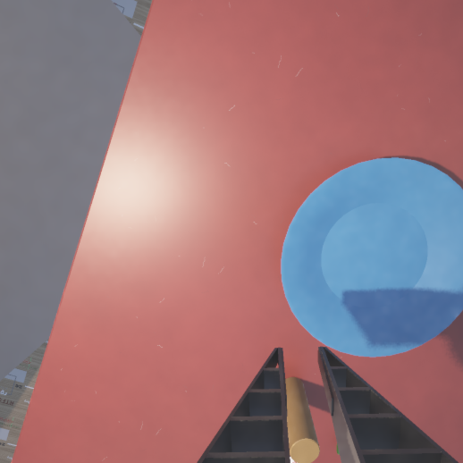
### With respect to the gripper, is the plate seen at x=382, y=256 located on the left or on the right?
The answer is right.

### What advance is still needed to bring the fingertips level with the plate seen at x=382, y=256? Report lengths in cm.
10 cm or so.

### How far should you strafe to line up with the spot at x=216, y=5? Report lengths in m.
My estimate is 0.06 m to the left.

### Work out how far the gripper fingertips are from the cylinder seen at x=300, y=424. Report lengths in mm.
I'd put it at 106 mm.

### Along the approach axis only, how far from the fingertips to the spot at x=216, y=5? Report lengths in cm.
Approximately 10 cm.

